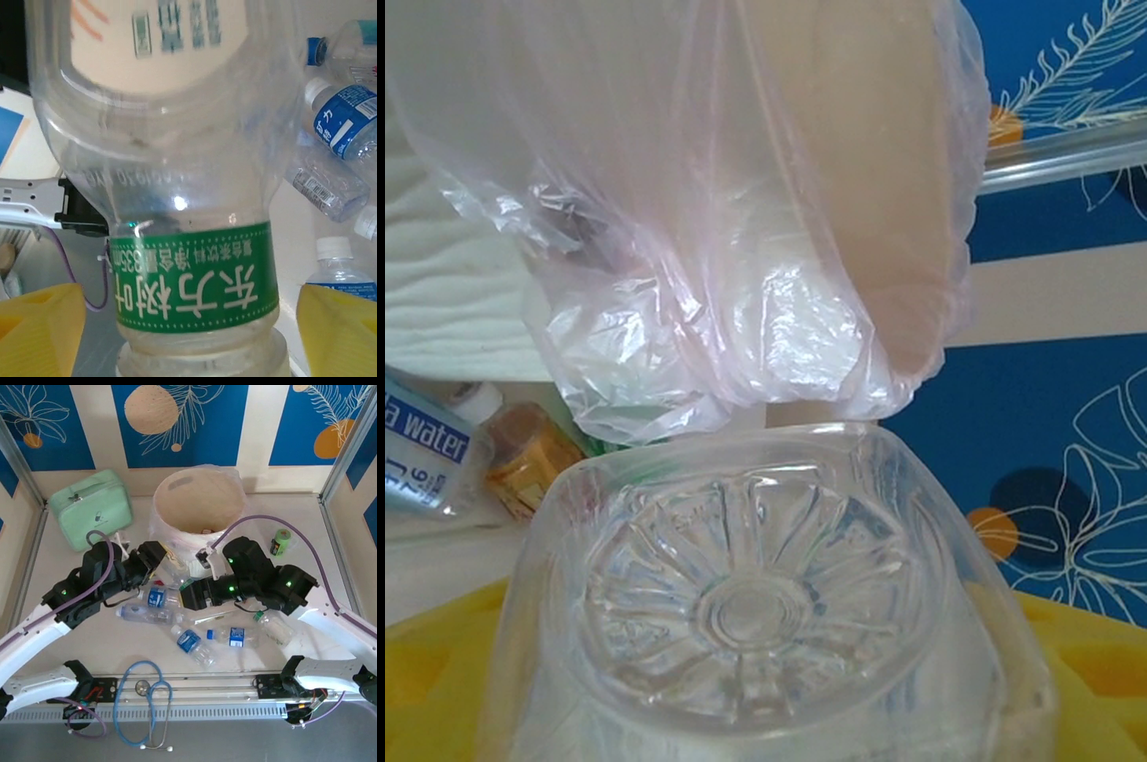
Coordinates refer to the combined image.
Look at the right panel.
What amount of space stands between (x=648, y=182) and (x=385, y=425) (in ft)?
0.741

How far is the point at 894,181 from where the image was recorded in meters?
0.351

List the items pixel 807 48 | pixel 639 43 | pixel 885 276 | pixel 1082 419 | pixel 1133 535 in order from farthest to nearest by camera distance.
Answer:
pixel 1082 419 → pixel 1133 535 → pixel 807 48 → pixel 885 276 → pixel 639 43

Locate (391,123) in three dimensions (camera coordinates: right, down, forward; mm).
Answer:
(-116, -80, 190)

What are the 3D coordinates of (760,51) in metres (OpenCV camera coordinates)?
(-0.001, -0.071, 0.133)

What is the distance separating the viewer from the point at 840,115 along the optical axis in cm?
36.0

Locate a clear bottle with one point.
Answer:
[757,612]

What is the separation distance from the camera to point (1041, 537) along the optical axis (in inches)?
26.67

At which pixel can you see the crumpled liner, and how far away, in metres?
(725, 334), 0.181 metres

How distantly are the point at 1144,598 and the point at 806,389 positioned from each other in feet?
1.943

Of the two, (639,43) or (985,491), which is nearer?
(639,43)

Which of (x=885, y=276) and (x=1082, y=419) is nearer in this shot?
(x=885, y=276)

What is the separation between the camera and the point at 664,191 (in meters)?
0.149

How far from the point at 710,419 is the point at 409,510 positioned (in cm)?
20.2

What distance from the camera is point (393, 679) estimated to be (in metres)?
0.069

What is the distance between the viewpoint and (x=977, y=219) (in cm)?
81.4

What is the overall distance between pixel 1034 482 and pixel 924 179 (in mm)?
467

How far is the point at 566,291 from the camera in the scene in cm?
17.8

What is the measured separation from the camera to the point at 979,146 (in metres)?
0.342
